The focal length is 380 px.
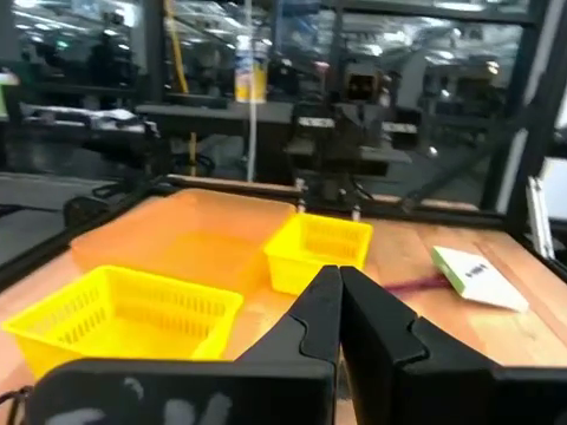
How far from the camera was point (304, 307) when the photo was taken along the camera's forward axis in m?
0.08

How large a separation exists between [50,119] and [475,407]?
8.079 ft

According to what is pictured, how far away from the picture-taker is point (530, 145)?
0.67m

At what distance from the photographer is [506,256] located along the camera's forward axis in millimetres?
617

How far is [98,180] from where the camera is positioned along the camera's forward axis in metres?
3.46

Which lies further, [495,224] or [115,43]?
[115,43]

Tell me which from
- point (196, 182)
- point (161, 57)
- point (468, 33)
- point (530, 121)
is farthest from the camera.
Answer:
point (468, 33)

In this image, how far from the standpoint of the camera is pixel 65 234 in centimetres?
54.4

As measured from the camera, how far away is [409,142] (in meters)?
0.58

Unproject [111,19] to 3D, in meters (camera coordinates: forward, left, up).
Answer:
(3.275, 1.458, 1.639)

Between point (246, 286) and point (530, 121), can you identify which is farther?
point (530, 121)

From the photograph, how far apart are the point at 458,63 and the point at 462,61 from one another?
28mm

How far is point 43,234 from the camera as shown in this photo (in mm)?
2567

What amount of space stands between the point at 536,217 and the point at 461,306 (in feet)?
1.06

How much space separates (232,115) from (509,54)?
9.202 ft

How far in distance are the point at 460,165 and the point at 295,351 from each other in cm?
72.5

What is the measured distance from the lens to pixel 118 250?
474 mm

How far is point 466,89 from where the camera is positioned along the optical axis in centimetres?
298.9

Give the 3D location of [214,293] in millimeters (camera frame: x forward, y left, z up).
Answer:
(342, 61, -72)

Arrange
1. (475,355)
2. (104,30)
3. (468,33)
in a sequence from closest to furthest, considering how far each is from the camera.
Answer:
(475,355), (468,33), (104,30)

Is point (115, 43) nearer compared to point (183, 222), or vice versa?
point (183, 222)

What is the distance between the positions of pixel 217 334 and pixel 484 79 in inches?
131.39

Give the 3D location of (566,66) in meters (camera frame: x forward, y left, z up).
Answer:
(0.616, -0.467, 0.241)
